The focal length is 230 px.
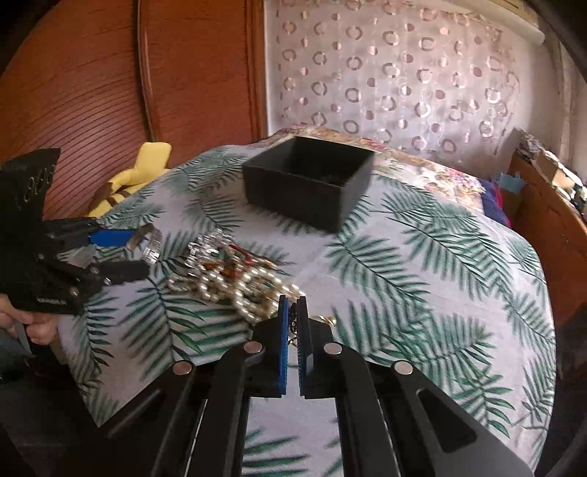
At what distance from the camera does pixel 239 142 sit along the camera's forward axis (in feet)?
4.07

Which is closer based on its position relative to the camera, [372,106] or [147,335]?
[147,335]

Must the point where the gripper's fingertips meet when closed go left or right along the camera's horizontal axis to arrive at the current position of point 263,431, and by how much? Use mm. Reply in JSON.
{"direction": "left", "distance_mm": 19}

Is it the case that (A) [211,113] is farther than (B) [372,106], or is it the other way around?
(B) [372,106]

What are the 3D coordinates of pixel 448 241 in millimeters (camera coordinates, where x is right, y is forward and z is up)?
(187, 225, 8)

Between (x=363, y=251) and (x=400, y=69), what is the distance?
6.579ft

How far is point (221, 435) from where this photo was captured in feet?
0.13

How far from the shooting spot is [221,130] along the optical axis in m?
1.08

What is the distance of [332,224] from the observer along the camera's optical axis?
231 mm

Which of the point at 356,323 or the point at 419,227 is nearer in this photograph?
the point at 356,323

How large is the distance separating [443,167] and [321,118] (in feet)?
4.30

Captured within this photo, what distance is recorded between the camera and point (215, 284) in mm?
180

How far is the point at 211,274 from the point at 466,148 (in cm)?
219.1

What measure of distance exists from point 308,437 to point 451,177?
4.465ft

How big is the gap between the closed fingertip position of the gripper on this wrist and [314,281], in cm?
6.8

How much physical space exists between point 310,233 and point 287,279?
0.07m

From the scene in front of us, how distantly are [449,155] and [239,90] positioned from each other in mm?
1773

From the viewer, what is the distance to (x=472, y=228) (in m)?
0.24

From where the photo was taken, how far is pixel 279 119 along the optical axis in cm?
213.3

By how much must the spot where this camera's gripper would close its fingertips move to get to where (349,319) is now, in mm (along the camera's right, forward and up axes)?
(43, 36, -19)

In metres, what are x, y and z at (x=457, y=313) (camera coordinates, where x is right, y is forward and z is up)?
(0.149, 0.158, -0.059)

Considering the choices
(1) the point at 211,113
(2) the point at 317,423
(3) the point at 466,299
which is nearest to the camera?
(2) the point at 317,423

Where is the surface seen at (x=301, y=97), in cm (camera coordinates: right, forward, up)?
(8.2, 186.8, 147.8)

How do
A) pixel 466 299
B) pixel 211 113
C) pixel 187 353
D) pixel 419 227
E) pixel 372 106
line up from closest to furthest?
pixel 187 353, pixel 466 299, pixel 419 227, pixel 211 113, pixel 372 106

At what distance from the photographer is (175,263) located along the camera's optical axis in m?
0.21

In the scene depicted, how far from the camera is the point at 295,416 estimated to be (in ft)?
0.38

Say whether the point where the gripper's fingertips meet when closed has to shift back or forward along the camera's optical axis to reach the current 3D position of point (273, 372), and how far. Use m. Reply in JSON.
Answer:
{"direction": "back", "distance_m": 0.060}
